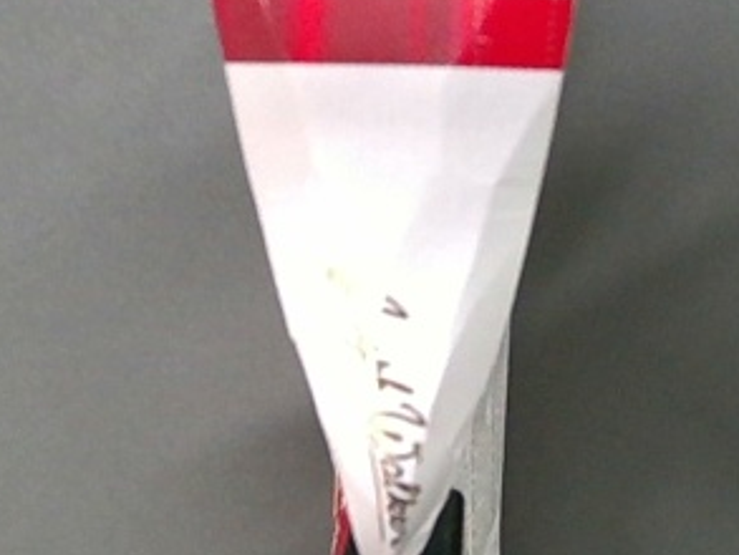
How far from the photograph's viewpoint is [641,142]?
213mm

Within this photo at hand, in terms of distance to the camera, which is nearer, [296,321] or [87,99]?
[296,321]

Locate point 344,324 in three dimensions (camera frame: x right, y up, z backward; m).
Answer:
(-0.003, -0.006, -0.123)

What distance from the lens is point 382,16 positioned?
0.115 m

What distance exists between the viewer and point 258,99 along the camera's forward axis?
4.75 inches

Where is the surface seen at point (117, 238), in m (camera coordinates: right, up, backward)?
(-0.056, 0.009, -0.226)

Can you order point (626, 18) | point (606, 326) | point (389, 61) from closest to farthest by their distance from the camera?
1. point (389, 61)
2. point (626, 18)
3. point (606, 326)

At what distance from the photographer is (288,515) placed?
24.8cm

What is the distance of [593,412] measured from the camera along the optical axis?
0.773 ft

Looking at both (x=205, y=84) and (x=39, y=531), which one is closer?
(x=205, y=84)

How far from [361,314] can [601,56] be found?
112mm

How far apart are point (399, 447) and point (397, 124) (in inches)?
1.58

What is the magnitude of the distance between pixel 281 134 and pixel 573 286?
0.121 metres

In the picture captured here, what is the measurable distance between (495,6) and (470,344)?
0.042m

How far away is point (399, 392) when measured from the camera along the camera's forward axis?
12.3 centimetres

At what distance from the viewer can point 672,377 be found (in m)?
0.232

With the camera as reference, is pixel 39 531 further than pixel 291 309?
Yes

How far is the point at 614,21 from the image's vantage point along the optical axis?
204 millimetres

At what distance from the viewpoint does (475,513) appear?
21.7 centimetres

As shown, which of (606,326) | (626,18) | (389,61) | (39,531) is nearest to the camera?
(389,61)

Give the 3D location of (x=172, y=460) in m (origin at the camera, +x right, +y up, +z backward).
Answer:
(-0.047, -0.044, -0.244)

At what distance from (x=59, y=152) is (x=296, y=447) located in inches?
3.44

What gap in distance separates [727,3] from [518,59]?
0.360ft
